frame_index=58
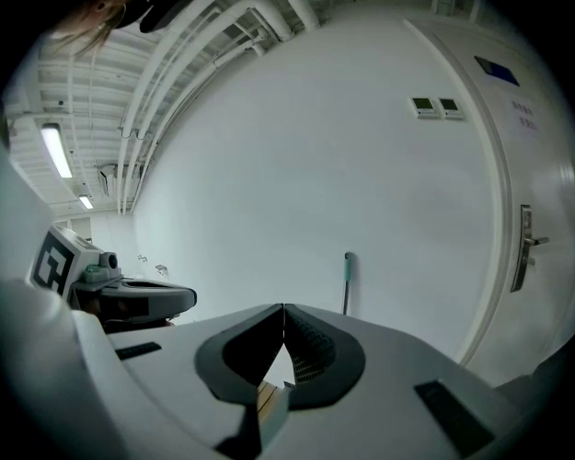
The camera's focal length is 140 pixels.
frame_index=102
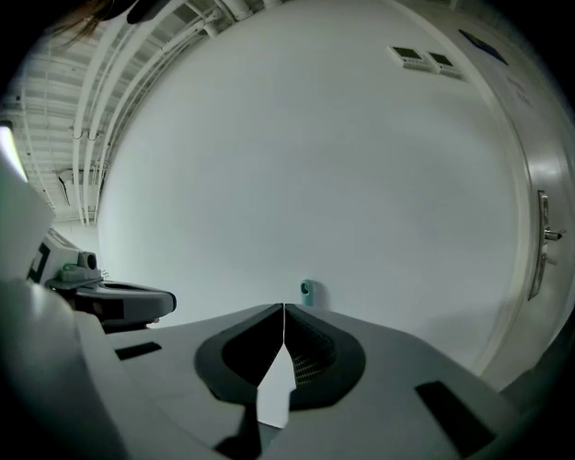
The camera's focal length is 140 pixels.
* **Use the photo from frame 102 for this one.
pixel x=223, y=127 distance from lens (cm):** 30
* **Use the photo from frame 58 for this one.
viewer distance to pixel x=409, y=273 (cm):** 36
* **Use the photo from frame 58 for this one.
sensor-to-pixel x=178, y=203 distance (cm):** 105
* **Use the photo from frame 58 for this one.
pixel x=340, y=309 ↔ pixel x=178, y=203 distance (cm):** 142
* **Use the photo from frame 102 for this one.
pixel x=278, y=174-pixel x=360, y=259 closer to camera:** pixel x=360, y=259
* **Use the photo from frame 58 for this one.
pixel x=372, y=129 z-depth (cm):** 37
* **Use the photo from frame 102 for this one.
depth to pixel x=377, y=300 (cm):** 21
